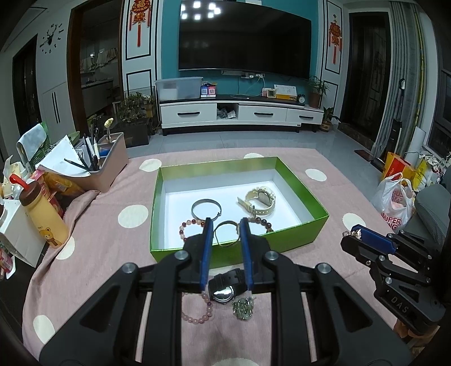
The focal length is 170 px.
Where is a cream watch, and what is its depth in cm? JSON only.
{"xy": [262, 193], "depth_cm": 35.7}
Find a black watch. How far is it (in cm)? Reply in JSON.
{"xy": [224, 286], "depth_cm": 17.4}
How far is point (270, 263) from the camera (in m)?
0.074
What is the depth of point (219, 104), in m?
1.758
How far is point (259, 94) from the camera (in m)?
2.005
